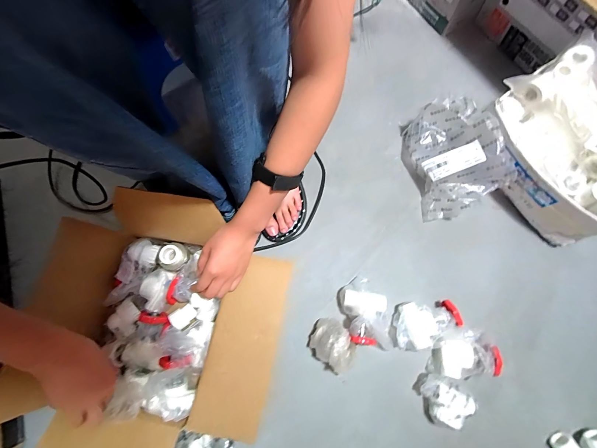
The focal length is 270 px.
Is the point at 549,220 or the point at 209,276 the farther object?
the point at 549,220

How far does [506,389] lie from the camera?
0.46 m

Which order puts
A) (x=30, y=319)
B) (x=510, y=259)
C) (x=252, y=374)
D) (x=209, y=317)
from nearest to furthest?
(x=30, y=319)
(x=252, y=374)
(x=209, y=317)
(x=510, y=259)

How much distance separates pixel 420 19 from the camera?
661 millimetres

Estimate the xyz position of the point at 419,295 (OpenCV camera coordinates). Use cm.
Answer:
(22.1, 12.9, 49.6)

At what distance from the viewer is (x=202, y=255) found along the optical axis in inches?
16.79

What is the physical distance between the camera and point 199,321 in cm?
45.5

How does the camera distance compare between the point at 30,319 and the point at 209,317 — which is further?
the point at 209,317

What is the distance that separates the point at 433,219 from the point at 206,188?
0.41m

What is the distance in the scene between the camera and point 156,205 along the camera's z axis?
41.6 centimetres

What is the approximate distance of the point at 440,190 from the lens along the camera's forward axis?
506 mm

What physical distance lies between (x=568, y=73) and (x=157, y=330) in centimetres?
75.7

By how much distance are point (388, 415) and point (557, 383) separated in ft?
0.94

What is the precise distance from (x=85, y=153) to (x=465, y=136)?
0.54 meters

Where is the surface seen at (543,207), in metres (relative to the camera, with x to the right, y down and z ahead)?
(0.414, -0.028, 0.460)

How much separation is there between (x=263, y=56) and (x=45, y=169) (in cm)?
61.1

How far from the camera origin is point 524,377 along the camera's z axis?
0.46m

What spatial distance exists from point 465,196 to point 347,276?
9.86 inches

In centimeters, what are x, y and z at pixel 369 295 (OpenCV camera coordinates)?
(12.2, 12.4, 47.3)

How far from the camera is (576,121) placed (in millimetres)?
409

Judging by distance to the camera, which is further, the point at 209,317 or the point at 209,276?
the point at 209,317

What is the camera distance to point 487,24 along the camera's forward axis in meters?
0.62

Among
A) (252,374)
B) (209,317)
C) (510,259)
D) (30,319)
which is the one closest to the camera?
(30,319)
